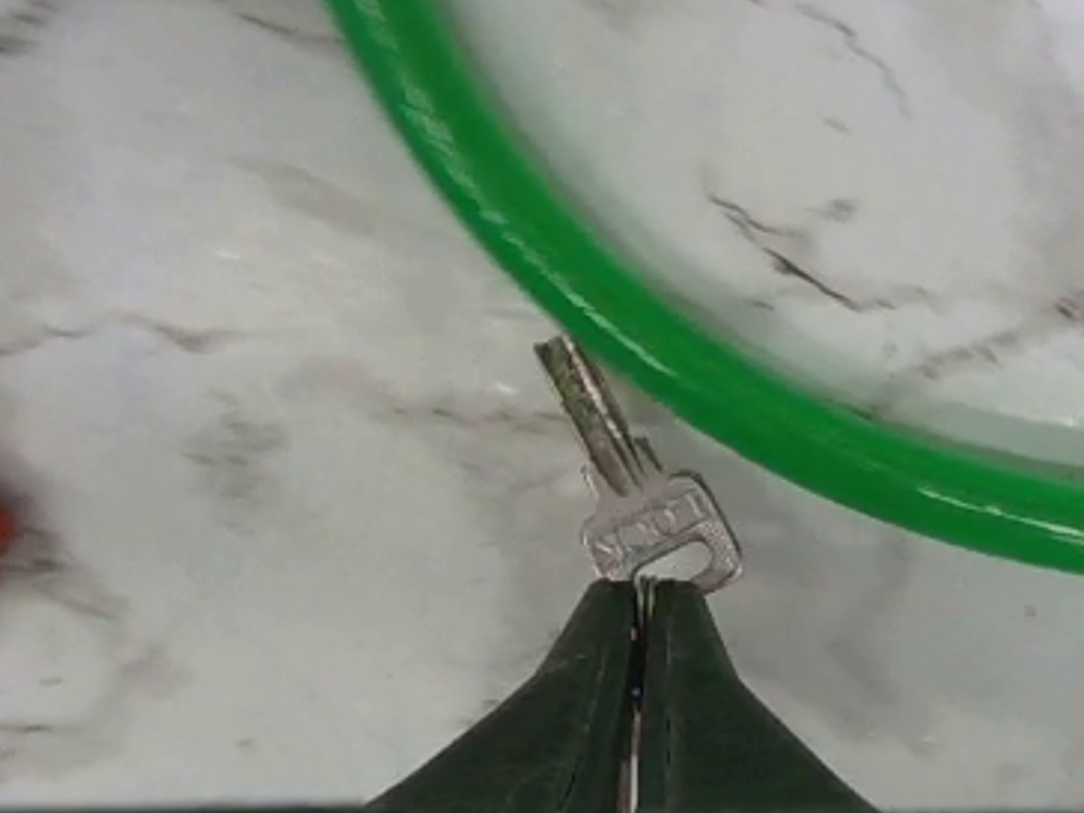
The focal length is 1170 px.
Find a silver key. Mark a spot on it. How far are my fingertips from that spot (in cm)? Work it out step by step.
Where the fingertips would meet: at (650, 610), depth: about 14.9 cm
Silver key: at (653, 510), depth: about 16.6 cm
Ahead = object depth - fingertip depth = 16.6 - 14.9 = 1.7 cm
Right of the fingertips: about 0.0 cm
Down from the fingertips: about -1.2 cm
Straight-line distance = sqrt(ahead^2 + right^2 + down^2) = sqrt(1.7^2 + 0.0^2 + (-1.2)^2) = 2.1 cm
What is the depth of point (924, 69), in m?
0.15
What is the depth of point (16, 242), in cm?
16.8
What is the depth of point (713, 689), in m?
0.10
